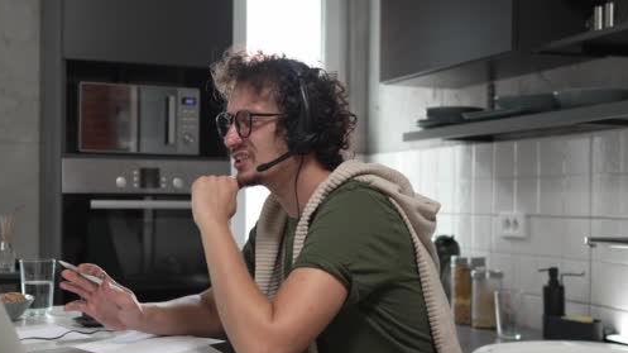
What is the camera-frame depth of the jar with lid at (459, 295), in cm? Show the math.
Opposite edges: (461, 256), (461, 325)
True size parallel to the image plane ~ 22.7 cm
Size in pixels = 325 - 256 = 69 px
Focal length ~ 840 px
Depth = focal length * true size / size in pixels = 840 * 22.7 / 69 = 276.3 cm
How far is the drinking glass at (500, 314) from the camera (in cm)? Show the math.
Opposite edges: (494, 290), (518, 340)
True size parallel to the image plane ~ 16.3 cm
Size in pixels = sqrt((518 - 494)**2 + (340 - 290)**2) = 55 px
Depth = focal length * true size / size in pixels = 840 * 16.3 / 55 = 248.9 cm
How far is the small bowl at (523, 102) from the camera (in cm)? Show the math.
Opposite edges: (495, 105), (556, 100)
True size parallel to the image plane ~ 17.0 cm
Size in pixels = sqrt((556 - 495)**2 + (105 - 100)**2) = 61 px
Depth = focal length * true size / size in pixels = 840 * 17.0 / 61 = 234.1 cm
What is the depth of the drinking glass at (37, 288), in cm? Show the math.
Opposite edges: (37, 259), (38, 317)
True size parallel to the image plane ~ 13.5 cm
Size in pixels = sqrt((38 - 37)**2 + (317 - 259)**2) = 58 px
Depth = focal length * true size / size in pixels = 840 * 13.5 / 58 = 195.5 cm
